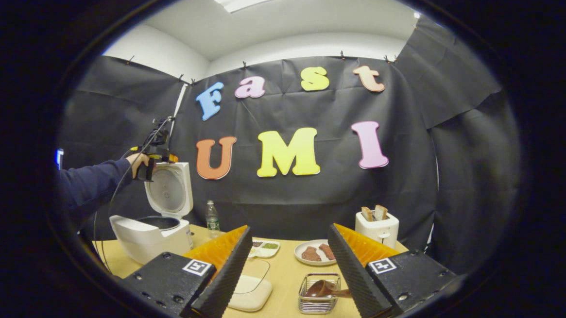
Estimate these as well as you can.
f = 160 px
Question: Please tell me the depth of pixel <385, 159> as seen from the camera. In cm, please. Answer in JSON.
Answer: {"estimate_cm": 70.3}

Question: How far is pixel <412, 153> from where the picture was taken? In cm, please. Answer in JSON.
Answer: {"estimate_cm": 67.4}

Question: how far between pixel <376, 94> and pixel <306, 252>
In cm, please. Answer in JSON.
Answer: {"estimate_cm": 111.8}

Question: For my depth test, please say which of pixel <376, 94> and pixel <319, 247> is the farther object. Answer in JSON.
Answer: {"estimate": "pixel <376, 94>"}

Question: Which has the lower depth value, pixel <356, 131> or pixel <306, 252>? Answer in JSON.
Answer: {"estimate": "pixel <306, 252>"}

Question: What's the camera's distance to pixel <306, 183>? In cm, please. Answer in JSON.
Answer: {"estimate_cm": 81.6}

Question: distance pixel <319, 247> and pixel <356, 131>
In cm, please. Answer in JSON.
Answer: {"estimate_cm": 70.7}

